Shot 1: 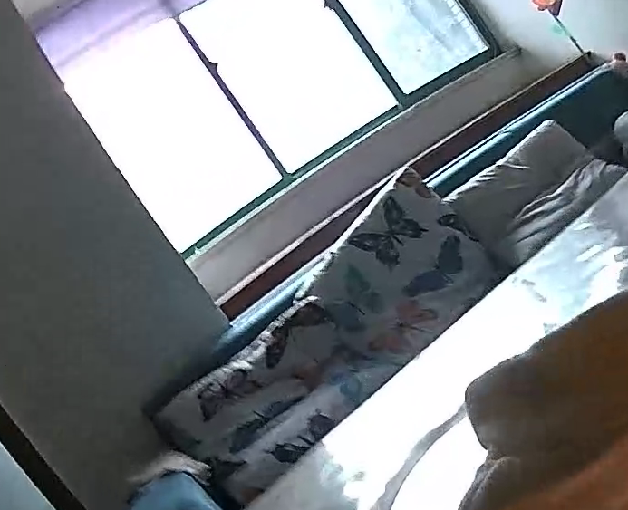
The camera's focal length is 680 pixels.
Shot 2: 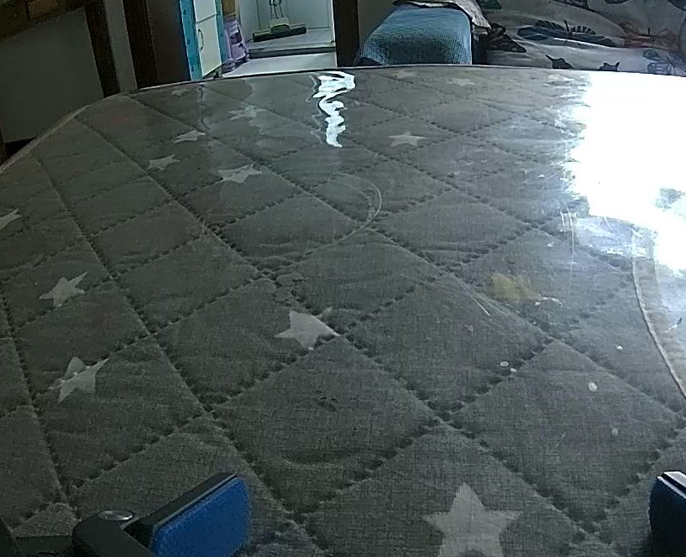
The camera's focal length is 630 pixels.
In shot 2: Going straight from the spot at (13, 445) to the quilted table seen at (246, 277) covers 0.4 ft.
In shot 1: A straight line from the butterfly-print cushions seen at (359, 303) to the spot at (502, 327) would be 4.6 ft long.
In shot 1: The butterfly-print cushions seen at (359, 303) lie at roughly 6.8 ft from the camera.
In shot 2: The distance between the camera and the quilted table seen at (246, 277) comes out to 0.8 ft.
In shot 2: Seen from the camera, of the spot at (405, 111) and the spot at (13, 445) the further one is the spot at (405, 111).
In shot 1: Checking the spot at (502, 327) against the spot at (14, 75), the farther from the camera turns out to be the spot at (14, 75).
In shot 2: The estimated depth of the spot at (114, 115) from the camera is 1.6 ft.
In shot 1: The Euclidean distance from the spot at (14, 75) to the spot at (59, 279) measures 2.4 ft.
